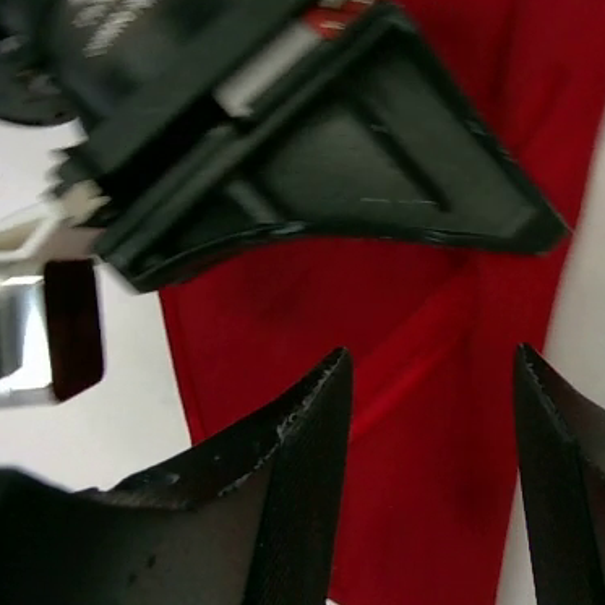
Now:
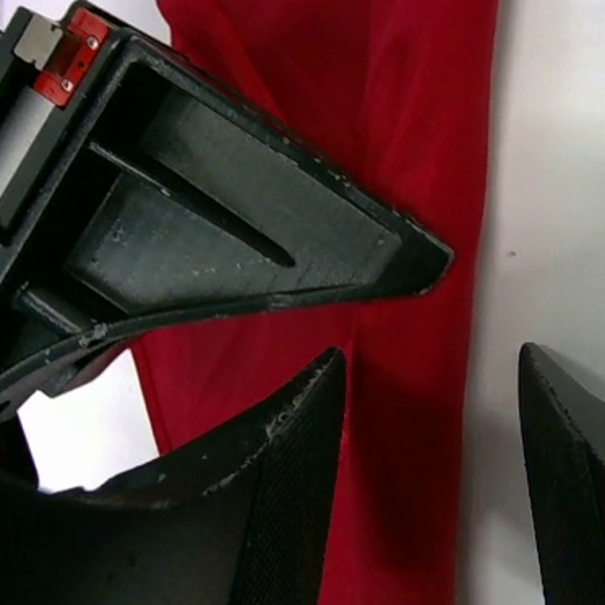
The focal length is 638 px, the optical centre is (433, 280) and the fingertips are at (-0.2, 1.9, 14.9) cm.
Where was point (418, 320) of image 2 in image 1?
[528, 280]
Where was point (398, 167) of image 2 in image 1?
[536, 158]
